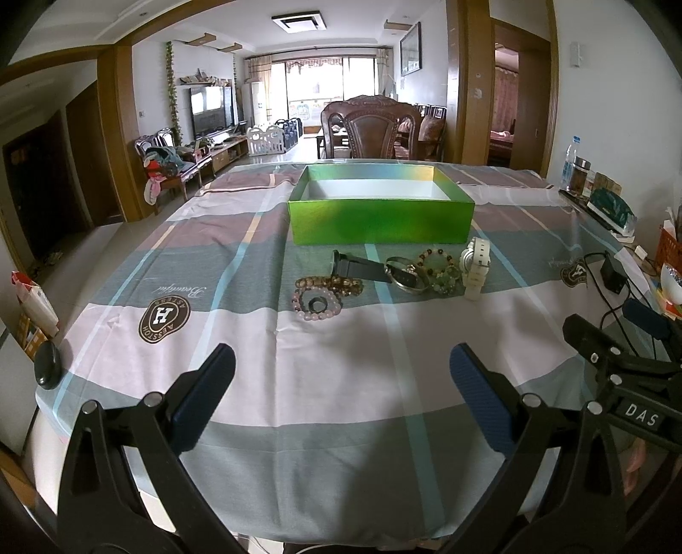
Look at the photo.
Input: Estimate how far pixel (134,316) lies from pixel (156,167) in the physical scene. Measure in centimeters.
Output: About 294.6 centimeters.
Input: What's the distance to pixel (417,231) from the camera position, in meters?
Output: Somewhere near 0.374 meters.
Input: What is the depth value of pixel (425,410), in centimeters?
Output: I'd estimate 18.6 centimeters.
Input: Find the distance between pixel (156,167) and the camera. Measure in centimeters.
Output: 225.1 centimeters, roughly.
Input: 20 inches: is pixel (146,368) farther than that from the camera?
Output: no
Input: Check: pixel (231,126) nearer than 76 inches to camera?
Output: no
